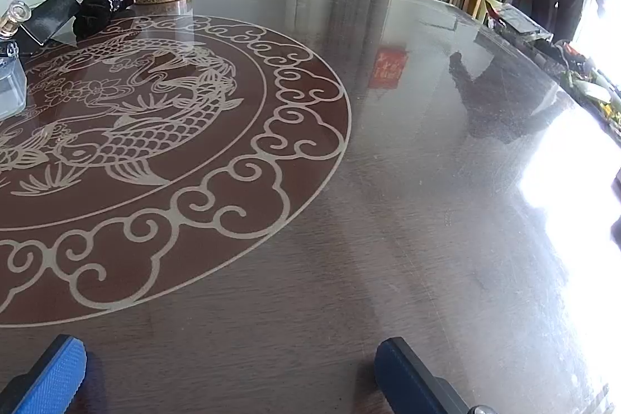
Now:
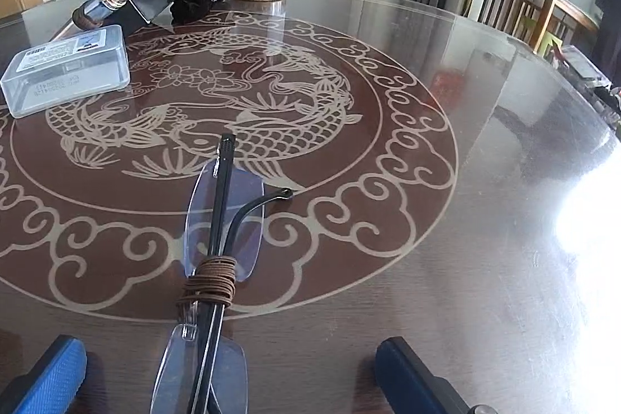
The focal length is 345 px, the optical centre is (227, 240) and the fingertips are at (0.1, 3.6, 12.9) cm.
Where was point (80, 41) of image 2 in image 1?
out of view
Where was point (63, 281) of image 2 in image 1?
out of view
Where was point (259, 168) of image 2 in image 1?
[128, 169]
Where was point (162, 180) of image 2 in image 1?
[42, 195]
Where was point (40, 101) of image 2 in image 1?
out of view
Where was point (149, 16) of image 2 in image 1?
[45, 38]
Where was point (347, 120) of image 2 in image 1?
[225, 106]
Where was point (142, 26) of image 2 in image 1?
[42, 48]
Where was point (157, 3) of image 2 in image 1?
[54, 23]
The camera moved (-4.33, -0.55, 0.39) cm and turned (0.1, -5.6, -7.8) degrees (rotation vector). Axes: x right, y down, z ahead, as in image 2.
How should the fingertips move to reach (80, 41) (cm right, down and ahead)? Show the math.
Same point in image 1: out of view, so can't triangulate
Depth by eye: about 19.7 cm
Right of the camera: about -10.4 cm
Down from the camera: about -14.0 cm
From the fingertips = (right, down, depth) - fingertips = (-10.4, -14.0, 19.7) - (0.1, 3.6, 12.9) = (-10.5, -17.6, 6.8) cm
Would the fingertips close on that exact spot? no
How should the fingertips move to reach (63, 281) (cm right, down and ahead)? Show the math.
Same point in image 1: out of view, so can't triangulate
Depth by eye: about 12.8 cm
Right of the camera: about -6.7 cm
Down from the camera: about 1.7 cm
From the fingertips = (right, down, depth) - fingertips = (-6.7, 1.7, 12.8) - (0.1, 3.6, 12.9) = (-6.8, -1.9, -0.1) cm
Would the fingertips close on that exact spot? no
